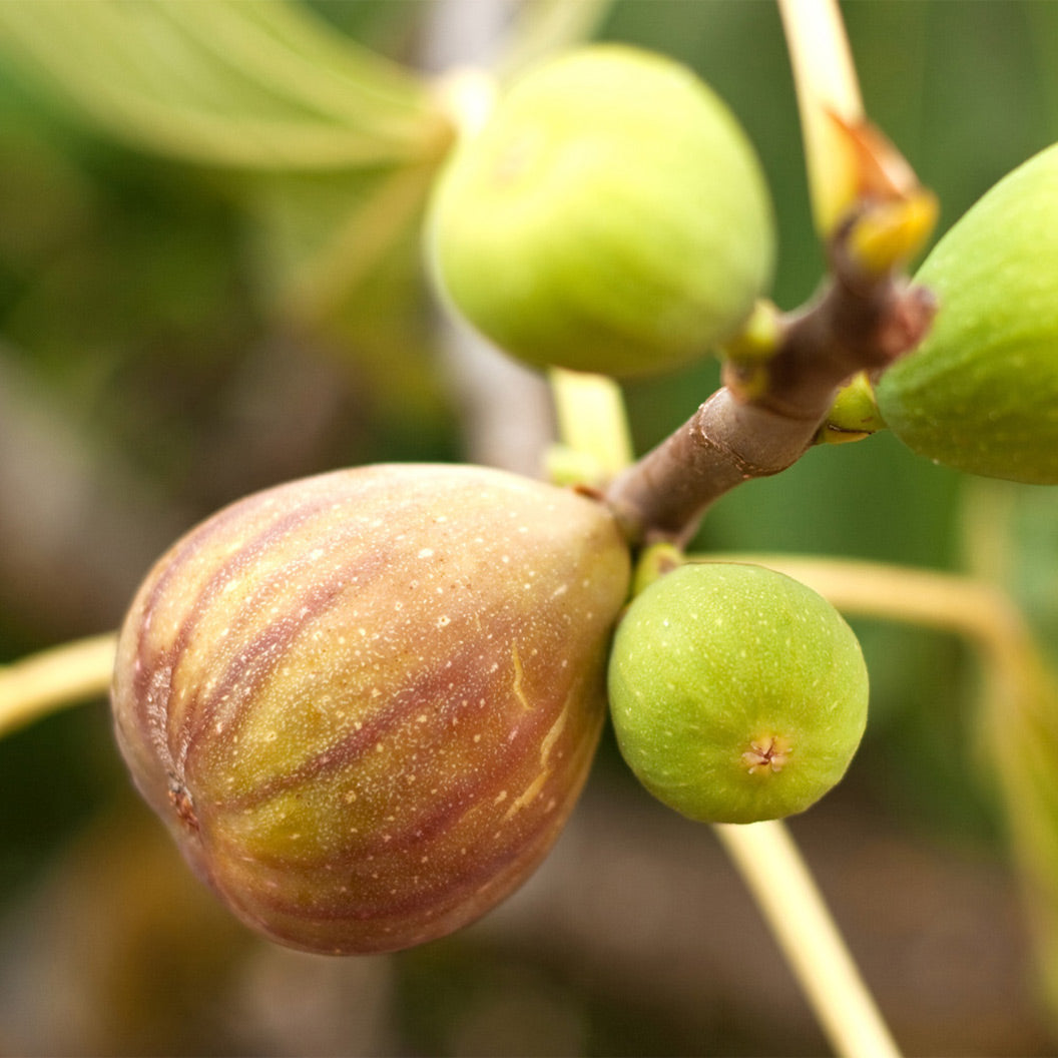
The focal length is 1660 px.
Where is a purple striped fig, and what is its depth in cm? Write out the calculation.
Pixel: (371, 697)
Edge pixels: (184, 850), (603, 511)
Span in the image = √((603 − 184)² + (850 − 511)²) = 539 px
Physical span ≈ 5.2 cm
Depth = focal length × physical span ÷ span in the image = 1660 × 5.2 ÷ 539 = 16.0 cm
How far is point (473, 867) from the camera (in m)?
0.161
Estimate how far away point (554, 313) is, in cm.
12.8
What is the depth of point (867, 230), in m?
0.116
